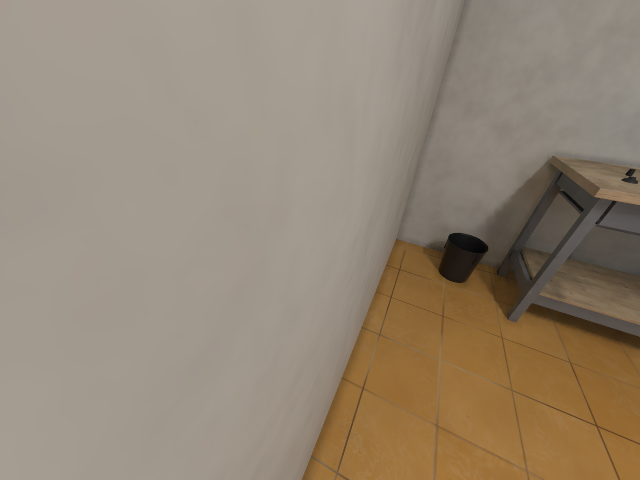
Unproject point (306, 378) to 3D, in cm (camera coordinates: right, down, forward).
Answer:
(-2.3, 23.6, 41.4)

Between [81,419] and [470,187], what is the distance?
6.449 ft

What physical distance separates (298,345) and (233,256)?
215 millimetres

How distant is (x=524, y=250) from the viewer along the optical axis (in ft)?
5.251

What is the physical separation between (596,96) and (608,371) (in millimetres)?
1366

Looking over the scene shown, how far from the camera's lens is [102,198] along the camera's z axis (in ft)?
0.242

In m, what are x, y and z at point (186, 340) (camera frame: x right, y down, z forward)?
(-0.068, 0.051, 0.124)

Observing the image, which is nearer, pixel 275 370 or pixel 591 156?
pixel 275 370

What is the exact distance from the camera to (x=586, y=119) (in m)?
1.275

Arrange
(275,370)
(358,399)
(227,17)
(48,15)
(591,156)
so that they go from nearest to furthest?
(48,15) → (227,17) → (275,370) → (358,399) → (591,156)

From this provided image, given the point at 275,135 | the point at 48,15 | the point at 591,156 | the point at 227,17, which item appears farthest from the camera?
the point at 591,156

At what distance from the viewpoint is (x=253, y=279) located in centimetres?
16.6

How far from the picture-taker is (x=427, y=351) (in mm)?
1217

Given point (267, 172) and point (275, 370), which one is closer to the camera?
point (267, 172)

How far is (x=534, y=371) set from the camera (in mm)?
1166

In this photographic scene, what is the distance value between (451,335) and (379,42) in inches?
56.08

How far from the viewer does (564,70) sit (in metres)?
1.227

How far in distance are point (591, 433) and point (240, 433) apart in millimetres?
1492

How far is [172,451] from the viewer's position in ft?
0.459

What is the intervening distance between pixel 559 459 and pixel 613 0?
191.2cm

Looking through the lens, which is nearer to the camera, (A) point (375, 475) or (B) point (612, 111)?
(A) point (375, 475)

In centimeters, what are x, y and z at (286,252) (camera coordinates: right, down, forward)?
(-2.8, 1.0, 20.1)

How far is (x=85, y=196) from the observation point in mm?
70
